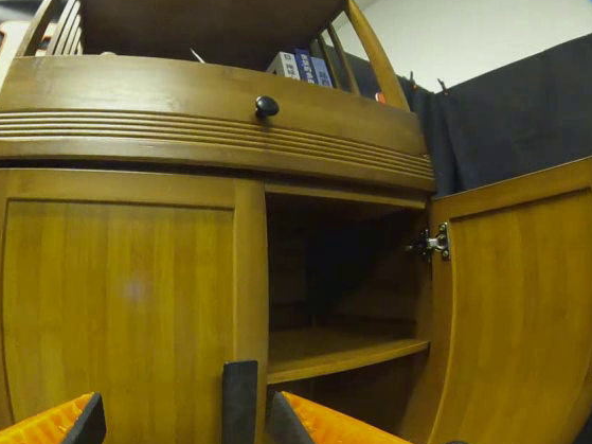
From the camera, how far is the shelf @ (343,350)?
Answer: 42.5 cm
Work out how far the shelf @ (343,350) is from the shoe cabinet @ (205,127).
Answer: 35.2 cm
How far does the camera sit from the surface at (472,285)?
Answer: 38.5 cm
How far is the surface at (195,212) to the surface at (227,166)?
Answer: 6.1 cm
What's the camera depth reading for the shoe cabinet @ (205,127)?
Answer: 31.0 cm
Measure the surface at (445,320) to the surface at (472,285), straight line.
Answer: 6.6 cm
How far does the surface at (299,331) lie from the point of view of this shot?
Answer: 62.4 cm
